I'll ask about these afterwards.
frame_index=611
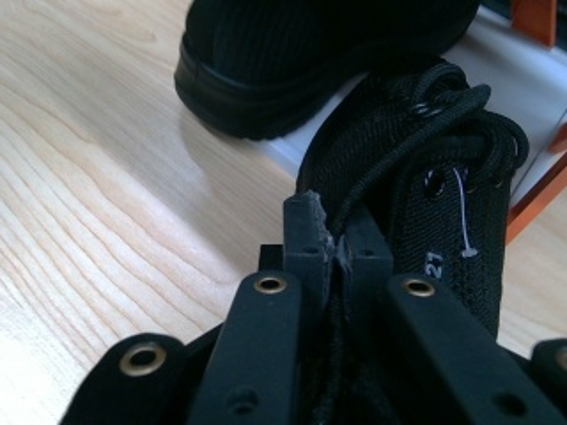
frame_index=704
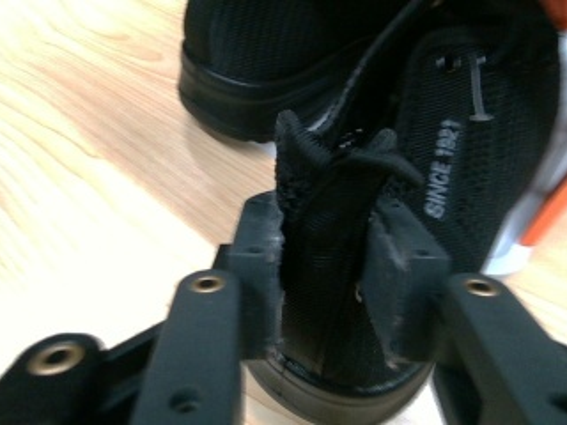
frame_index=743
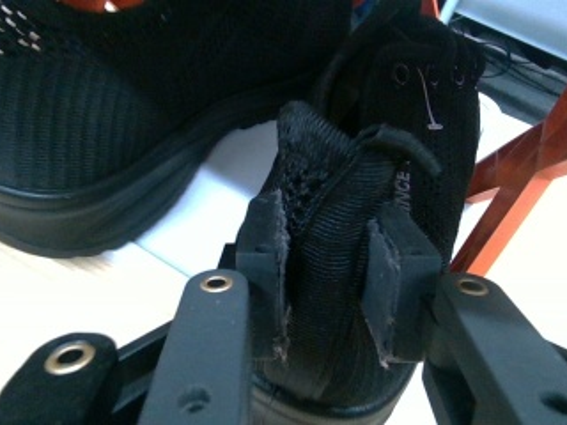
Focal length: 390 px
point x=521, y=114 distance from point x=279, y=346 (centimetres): 172
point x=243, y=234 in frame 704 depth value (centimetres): 9
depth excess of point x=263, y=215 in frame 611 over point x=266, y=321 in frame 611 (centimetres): 16
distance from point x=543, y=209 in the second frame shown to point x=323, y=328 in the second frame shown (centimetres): 15
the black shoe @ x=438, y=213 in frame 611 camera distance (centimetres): 11
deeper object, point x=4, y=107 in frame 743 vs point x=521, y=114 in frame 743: point x=521, y=114 in frame 743
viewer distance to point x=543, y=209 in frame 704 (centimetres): 19
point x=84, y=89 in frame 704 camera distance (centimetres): 28
